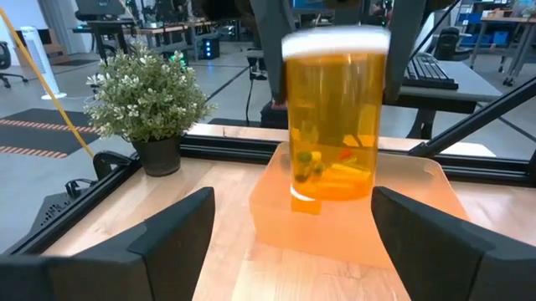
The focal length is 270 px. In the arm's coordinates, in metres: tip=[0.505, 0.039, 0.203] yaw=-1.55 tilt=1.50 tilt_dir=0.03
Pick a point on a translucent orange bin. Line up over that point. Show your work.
Translucent orange bin: at (336, 234)
Where the gripper would land: below the image
Error right in the image ≈ 0.063 m
Error up in the image ≈ 0.152 m
Image right, in the arm's axes = (cos(yaw), sin(yaw)) = (cos(-1.55), sin(-1.55)) = (0.021, -1.000)
Image up, in the arm's axes = (-sin(yaw), cos(yaw)) = (1.000, 0.021)
Move = error right * image right + error up * image up = 0.063 * (0.021, -1.000) + 0.152 * (1.000, 0.021) = (0.153, -0.060) m
Goal = tip + move = (0.505, 0.039) + (0.153, -0.060) = (0.658, -0.021) m
Distance to move = sqrt(0.153^2 + (-0.060)^2) = 0.164 m
Already lined up (within 0.02 m)? 0.164 >= 0.02, so no
